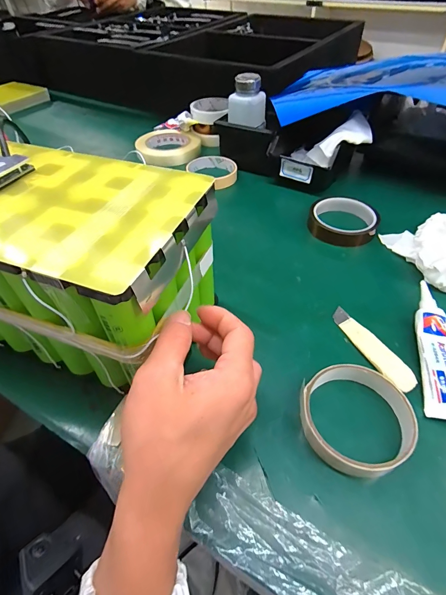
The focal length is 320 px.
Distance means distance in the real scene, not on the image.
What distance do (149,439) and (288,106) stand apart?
56.1cm

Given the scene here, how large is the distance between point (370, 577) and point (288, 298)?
0.782 ft

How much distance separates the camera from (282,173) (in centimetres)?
50.6

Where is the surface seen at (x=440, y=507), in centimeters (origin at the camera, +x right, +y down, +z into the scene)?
(15.0, 14.4, 21.9)

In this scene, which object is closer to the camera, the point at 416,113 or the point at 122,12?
the point at 416,113

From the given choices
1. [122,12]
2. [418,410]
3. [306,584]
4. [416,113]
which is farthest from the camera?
[122,12]

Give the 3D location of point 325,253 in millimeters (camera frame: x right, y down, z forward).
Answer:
(133, -58, 413)

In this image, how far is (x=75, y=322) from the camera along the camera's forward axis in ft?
0.702

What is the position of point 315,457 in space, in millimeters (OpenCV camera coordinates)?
(71, 123, 245)

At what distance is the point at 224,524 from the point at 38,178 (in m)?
0.293

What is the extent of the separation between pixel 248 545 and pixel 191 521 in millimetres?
40

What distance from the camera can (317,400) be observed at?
27.6 cm

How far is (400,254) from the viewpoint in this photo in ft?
1.304

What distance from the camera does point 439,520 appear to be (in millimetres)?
213

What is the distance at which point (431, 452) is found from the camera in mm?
244

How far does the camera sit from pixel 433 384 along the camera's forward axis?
0.892 ft

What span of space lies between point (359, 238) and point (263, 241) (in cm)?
12.8

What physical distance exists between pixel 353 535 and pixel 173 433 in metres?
0.146

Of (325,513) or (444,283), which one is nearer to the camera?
(325,513)

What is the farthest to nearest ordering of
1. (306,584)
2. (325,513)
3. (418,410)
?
1. (418,410)
2. (325,513)
3. (306,584)

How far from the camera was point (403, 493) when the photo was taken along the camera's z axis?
0.741 feet

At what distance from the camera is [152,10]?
113.2cm

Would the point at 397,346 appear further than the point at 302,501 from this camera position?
Yes
